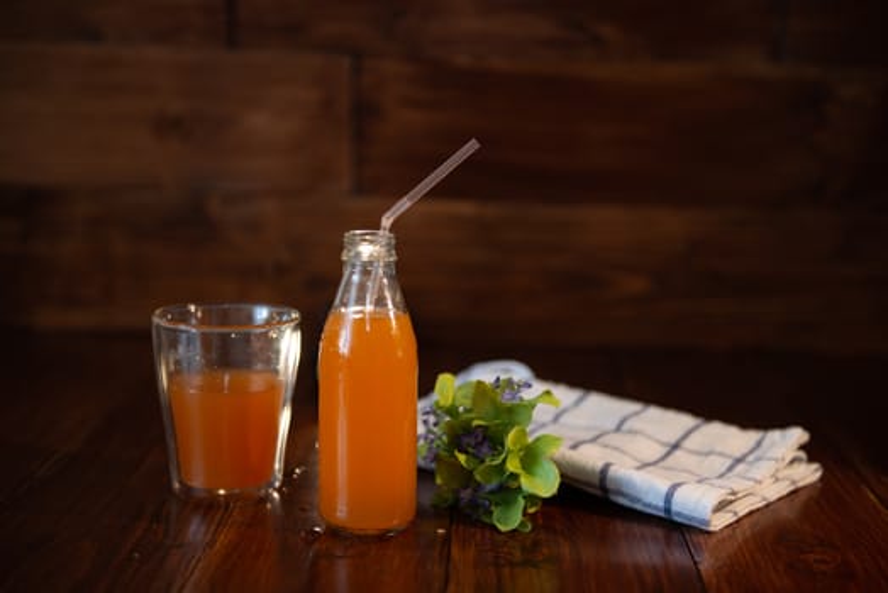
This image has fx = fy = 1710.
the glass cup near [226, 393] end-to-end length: 11.1 centimetres.
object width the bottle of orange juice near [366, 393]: 5.2 centimetres.
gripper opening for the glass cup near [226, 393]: 7.7 centimetres.
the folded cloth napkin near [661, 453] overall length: 24.5 centimetres.
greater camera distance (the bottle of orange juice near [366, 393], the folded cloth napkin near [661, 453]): The folded cloth napkin.
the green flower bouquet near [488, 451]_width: 8.0 centimetres.
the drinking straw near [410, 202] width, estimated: 0.7 centimetres.
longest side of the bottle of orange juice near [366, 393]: 16.5 centimetres.
